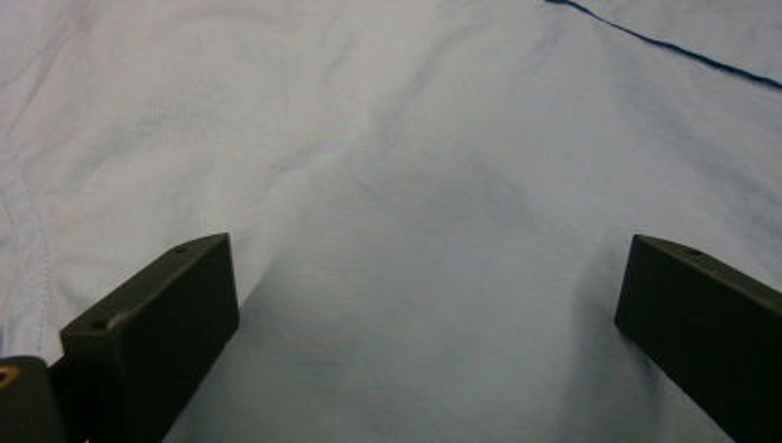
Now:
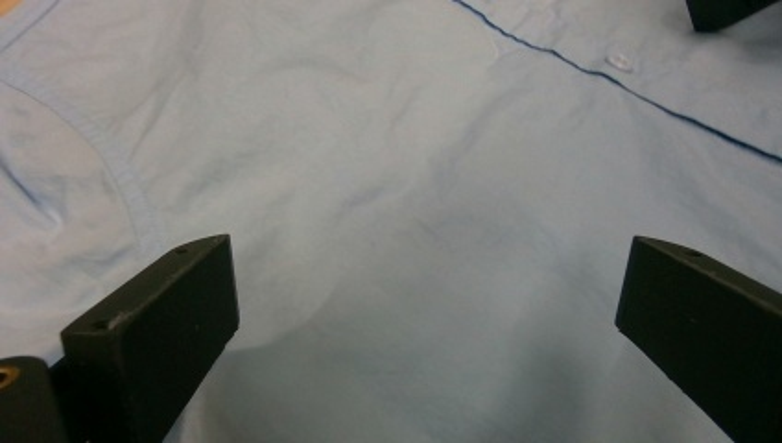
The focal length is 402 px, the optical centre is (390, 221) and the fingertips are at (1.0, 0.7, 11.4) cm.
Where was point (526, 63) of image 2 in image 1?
out of view
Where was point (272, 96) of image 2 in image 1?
[182, 52]
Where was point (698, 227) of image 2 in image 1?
[684, 167]
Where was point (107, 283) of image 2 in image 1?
out of view
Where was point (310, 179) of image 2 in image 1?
[231, 145]
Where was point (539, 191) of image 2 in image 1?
[501, 138]
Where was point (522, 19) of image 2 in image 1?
out of view
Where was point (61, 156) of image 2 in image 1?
out of view
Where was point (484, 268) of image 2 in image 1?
[438, 232]
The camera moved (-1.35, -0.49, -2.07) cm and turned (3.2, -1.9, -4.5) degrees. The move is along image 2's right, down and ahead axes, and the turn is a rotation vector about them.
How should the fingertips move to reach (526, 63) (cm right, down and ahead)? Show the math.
Same point in image 1: out of view, so can't triangulate
Estimated depth ≈ 17.4 cm
Right of the camera = (x - centre x) * depth / focal length = (526 - 390) * 17.4 / 402 = 5.9 cm
Down from the camera = (y - centre y) * depth / focal length = (63 - 221) * 17.4 / 402 = -6.8 cm
Offset = (right, down, depth) - fingertips = (5.9, -6.8, 17.4) - (1.0, 0.7, 11.4) = (4.9, -7.5, 6.0) cm
Between the fingers? no
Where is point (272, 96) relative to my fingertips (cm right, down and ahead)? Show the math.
Same point in image 1: (182, 52)
Lens distortion: small
With the camera's turn undone = (182, 52) rotated by (-3.2, 1.9, 4.5) degrees = (215, 66)
Disparity in x = 215 - 272 = -57 px
Pixels from centre = 215 - 390 = -175 px
Depth = (focal length * move right - pixels from centre * move ahead) / disparity = (402 * (-1.35) - (-175) * (-2.07)) / (-57) = (-542.7 - 362.25) / (-57) = -904.95 / (-57) = 15.9 cm
Right of the camera = (x - centre x) * depth / focal length = (272 - 390) * 15.9 / 402 = -4.7 cm
Down from the camera = (y - centre y) * depth / focal length = (96 - 221) * 15.9 / 402 = -4.9 cm
Offset = (right, down, depth) - fingertips = (-4.7, -4.9, 15.9) - (1.0, 0.7, 11.4) = (-5.7, -5.6, 4.5) cm
Between the fingers? no
